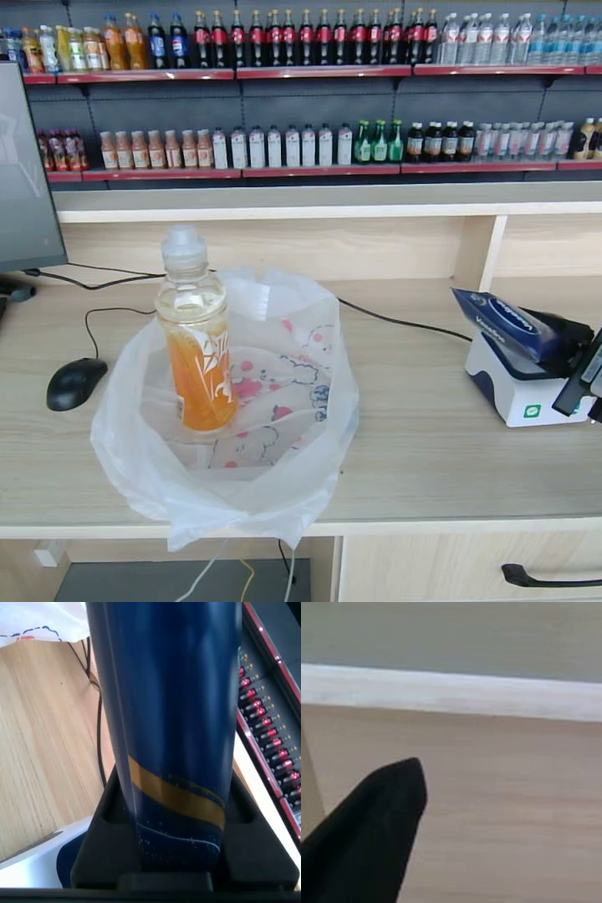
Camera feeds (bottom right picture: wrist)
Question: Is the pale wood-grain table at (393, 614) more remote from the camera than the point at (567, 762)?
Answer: no

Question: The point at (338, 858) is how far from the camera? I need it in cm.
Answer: 10.7

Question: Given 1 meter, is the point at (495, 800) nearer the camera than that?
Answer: yes

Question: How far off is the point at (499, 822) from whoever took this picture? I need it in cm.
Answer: 87.9

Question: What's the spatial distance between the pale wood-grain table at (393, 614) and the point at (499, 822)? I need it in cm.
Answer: 58.9

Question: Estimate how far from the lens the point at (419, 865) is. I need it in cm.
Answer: 96.4

